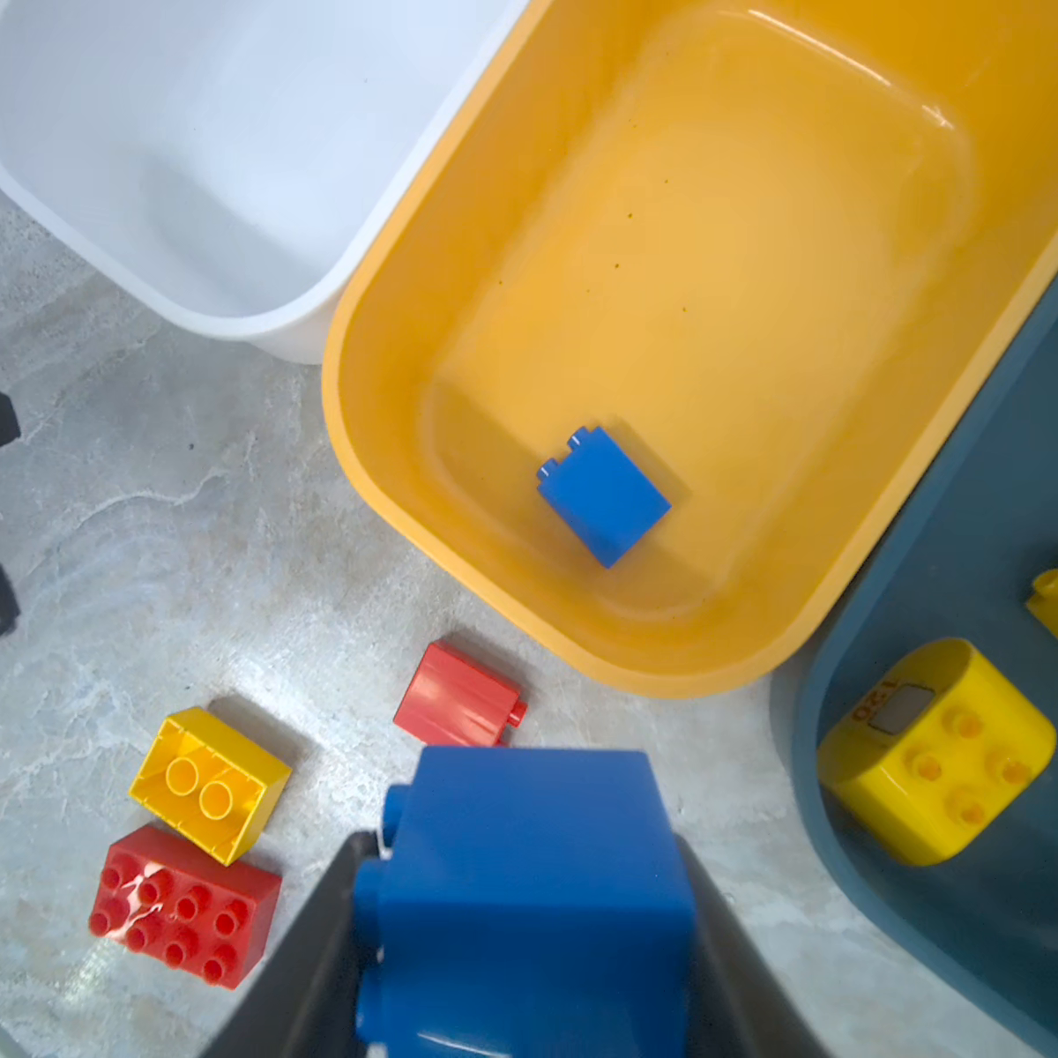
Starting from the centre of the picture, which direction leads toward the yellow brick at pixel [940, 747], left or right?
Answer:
Right
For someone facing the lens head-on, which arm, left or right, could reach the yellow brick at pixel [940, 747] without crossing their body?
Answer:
Left
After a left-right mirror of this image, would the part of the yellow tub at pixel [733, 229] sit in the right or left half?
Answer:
Left
